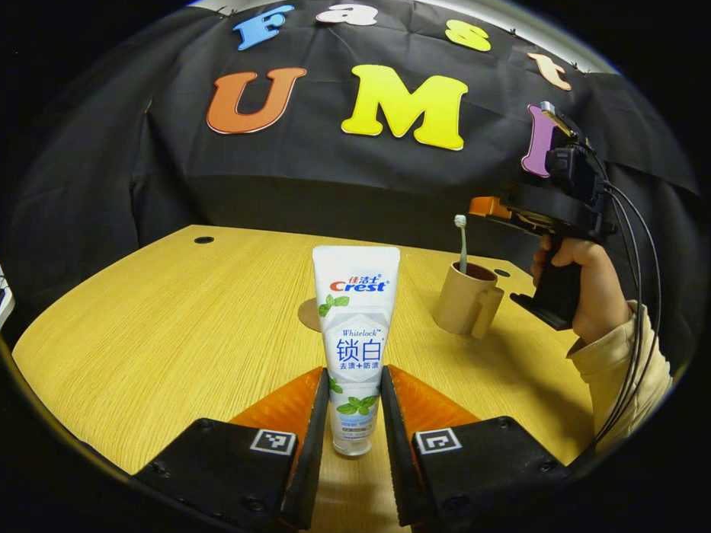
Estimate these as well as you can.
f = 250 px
How much more depth does the cup at pixel (464,298) have than the surface at (431,415) in centimetres? A rough figure will do. Answer in JSON. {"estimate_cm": 21}
Find the depth of the surface at (463,400). Measure in centimetres. A rough figure will do. Answer in JSON. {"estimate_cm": 19}
Checking: how far is the toothpaste tube at pixel (354,343) from my camera right now in centimetres? A rough figure will do. Answer in JSON. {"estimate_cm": 11}
how far is the surface at (409,358) from the cup at pixel (464,298) in real life
Measure in centimetres. A rough figure will do. Answer in JSON. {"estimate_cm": 12}
distance camera the surface at (446,408)
Measure in centimetres. A rough figure will do. Answer in JSON. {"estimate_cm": 9}
depth of the surface at (409,358)
Measure in centimetres. A rough figure will do. Answer in JSON. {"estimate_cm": 26}
